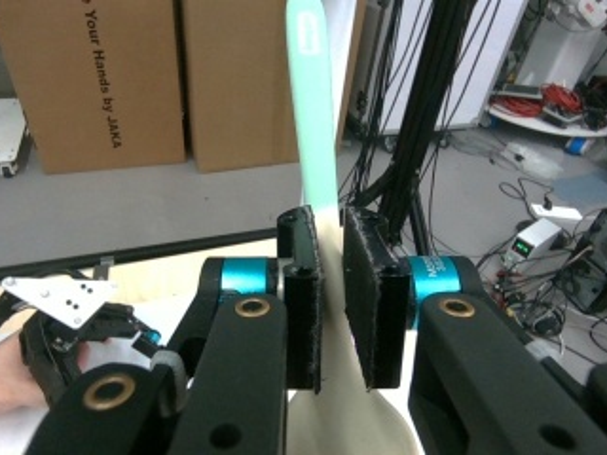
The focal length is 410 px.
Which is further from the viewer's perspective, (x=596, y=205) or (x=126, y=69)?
(x=596, y=205)

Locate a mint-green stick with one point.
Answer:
(312,105)

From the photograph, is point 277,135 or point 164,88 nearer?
point 164,88

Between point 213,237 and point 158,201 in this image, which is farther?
point 158,201

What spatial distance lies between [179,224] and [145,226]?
5.17 inches

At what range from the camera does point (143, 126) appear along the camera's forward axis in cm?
177.4

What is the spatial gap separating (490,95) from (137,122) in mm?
1972

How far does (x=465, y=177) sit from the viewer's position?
2.13 metres

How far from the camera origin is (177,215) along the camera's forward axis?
166.9cm

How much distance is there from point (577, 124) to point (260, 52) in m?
1.88

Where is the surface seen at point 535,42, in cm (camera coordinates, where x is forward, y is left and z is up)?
(245.2, -135.5, 108.2)

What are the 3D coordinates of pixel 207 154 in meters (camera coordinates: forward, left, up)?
(1.854, 0.436, 0.332)

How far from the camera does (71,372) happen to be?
36.9 cm

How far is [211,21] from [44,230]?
1007mm

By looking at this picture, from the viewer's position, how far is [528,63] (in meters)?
2.53

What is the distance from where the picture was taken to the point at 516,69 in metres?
2.56

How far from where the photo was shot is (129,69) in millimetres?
1609

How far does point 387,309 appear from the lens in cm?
7.8
